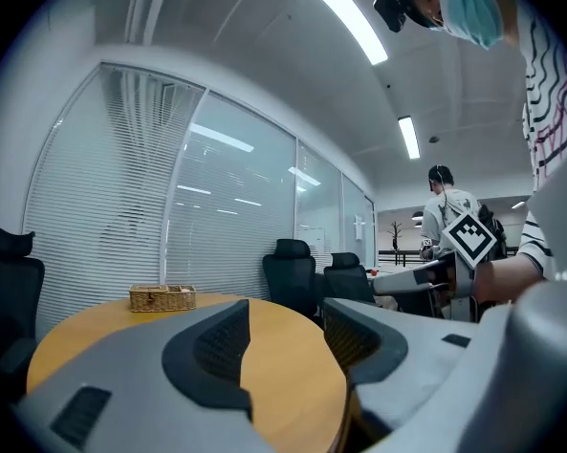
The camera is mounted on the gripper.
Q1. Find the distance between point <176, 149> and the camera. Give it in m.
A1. 0.84

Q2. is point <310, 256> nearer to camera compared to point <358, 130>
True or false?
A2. true

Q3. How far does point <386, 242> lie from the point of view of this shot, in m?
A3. 3.61

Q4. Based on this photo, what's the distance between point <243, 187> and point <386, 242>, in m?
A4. 4.19

